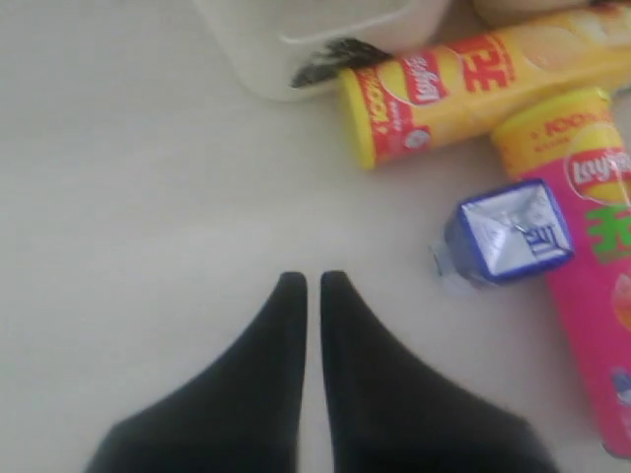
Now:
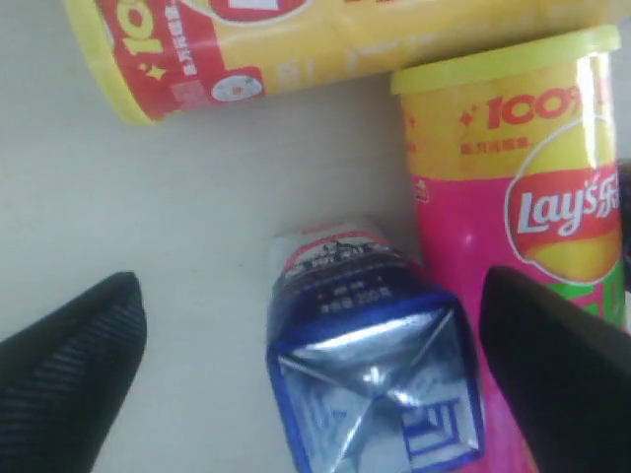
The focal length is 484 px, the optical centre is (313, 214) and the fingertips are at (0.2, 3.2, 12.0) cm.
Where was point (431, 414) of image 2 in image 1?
[541, 233]
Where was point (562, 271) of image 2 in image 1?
[605, 198]
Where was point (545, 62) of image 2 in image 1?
[567, 102]
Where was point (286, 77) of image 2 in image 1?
[440, 132]
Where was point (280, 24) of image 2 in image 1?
[439, 104]
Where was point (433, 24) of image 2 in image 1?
[509, 99]
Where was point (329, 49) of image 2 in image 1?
[461, 115]
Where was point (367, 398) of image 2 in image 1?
[506, 227]
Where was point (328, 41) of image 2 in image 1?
[461, 111]
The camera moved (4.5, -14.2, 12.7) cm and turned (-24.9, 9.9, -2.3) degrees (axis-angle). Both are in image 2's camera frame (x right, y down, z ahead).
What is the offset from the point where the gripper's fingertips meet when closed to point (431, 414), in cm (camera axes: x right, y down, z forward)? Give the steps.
Match in image 1: (541, 233)
Lens distortion: small
Corrected for the turn = (541, 233) rotated by (24.9, -9.9, 2.3) degrees = (461, 26)
Disparity in y = 26 - 414 = -388 px
Pixels from centre = 26 - 214 = -188 px
Depth = (focal length · move down - pixels from centre · move ahead) / disparity = (484 · (-14.2) - (-188) · 12.7) / (-388) = (-6872.8 - (-2387.6)) / (-388) = -4485.2 / (-388) = 11.6 cm
Right of the camera = (x - centre x) · depth / focal length = (431 - 313) · 11.6 / 484 = 2.8 cm
Down from the camera = (y - centre y) · depth / focal length = (414 - 214) · 11.6 / 484 = 4.8 cm
Offset = (right, down, depth) - fingertips = (2.8, 4.8, 11.6) - (0.2, 3.2, 12.0) = (2.6, 1.6, -0.4) cm
Between the fingers? maybe
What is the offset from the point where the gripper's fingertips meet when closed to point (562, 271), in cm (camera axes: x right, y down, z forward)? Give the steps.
Match in image 1: (605, 198)
Lens distortion: small
Corrected for the turn = (605, 198) rotated by (24.9, -9.9, 2.3) degrees = (529, -8)
Disparity in y = -8 - 271 = -279 px
Pixels from centre = -8 - 214 = -222 px
Depth = (focal length · move down - pixels from centre · move ahead) / disparity = (484 · (-14.2) - (-222) · 12.7) / (-279) = (-6872.8 - (-2819.4)) / (-279) = -4053.4 / (-279) = 14.5 cm
Right of the camera = (x - centre x) · depth / focal length = (562 - 313) · 14.5 / 484 = 7.5 cm
Down from the camera = (y - centre y) · depth / focal length = (271 - 214) · 14.5 / 484 = 1.7 cm
Offset = (right, down, depth) - fingertips = (7.5, 1.7, 14.5) - (0.2, 3.2, 12.0) = (7.3, -1.5, 2.5) cm
Between the fingers? no
